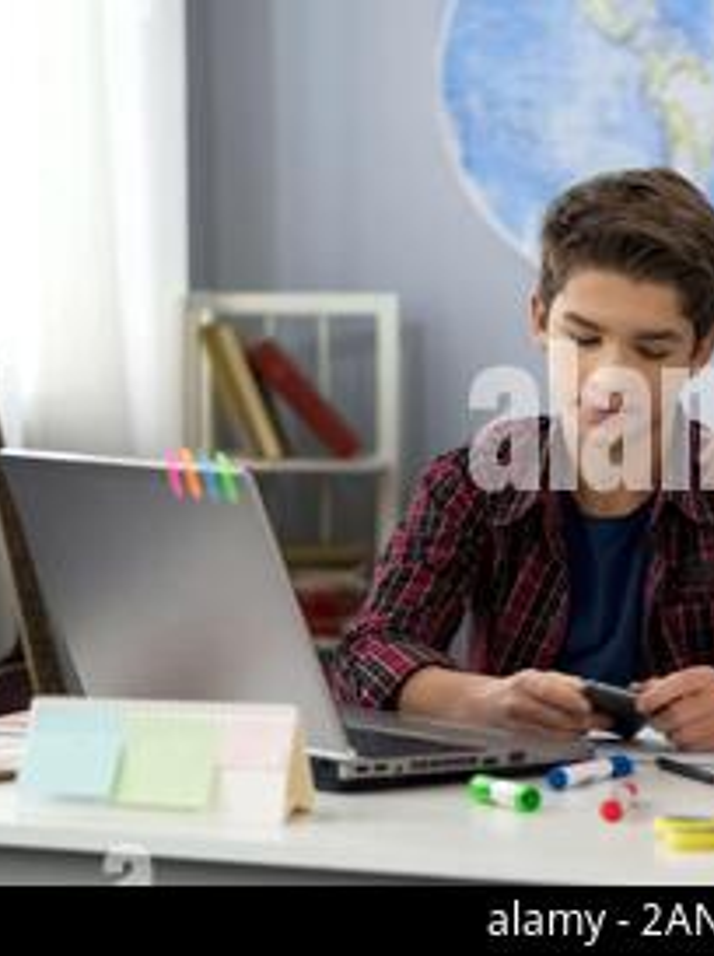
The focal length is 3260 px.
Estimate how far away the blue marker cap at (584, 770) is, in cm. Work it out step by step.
Opposite edges: (543, 781), (635, 761)
Actual span ≈ 7.5 cm
Apparent span = √((635 - 543)² + (781 - 761)²) = 94 px
Distance from the camera = focal length × actual span / apparent span = 3260 × 7.5 / 94 = 260.1 cm
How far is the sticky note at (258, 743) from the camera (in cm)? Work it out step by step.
Opposite edges: (221, 743), (296, 743)
Actual span ≈ 5.6 cm
Apparent span = 296 - 221 = 75 px
Distance from the camera = focal length × actual span / apparent span = 3260 × 5.6 / 75 = 243.4 cm
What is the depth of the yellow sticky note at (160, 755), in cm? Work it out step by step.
Opposite edges: (120, 760), (219, 760)
Actual span ≈ 7.6 cm
Apparent span = 219 - 120 = 99 px
Distance from the camera = focal length × actual span / apparent span = 3260 × 7.6 / 99 = 250.3 cm
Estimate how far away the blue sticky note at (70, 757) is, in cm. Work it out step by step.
Opposite edges: (22, 750), (123, 750)
Actual span ≈ 7.8 cm
Apparent span = 123 - 22 = 101 px
Distance from the camera = focal length × actual span / apparent span = 3260 × 7.8 / 101 = 251.8 cm
